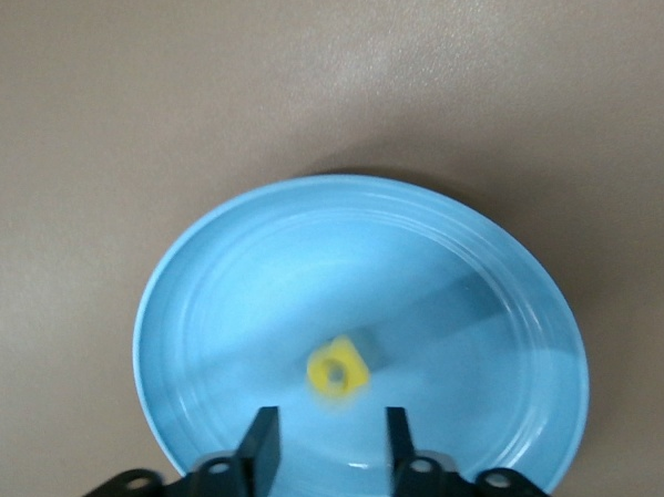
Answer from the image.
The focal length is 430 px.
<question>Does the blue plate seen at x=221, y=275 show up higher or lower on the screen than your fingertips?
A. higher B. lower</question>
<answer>A. higher</answer>
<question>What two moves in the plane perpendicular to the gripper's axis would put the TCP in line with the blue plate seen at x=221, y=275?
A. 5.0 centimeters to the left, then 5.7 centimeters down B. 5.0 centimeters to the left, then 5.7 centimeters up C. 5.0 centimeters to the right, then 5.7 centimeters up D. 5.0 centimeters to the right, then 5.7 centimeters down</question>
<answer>B. 5.0 centimeters to the left, then 5.7 centimeters up</answer>
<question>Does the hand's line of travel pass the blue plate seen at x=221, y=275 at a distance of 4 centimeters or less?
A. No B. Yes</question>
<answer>A. No</answer>
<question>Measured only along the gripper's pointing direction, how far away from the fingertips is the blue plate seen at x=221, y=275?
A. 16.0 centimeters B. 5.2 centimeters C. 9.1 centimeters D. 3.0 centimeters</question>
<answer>D. 3.0 centimeters</answer>
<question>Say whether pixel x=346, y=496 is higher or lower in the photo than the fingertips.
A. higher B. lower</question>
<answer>B. lower</answer>
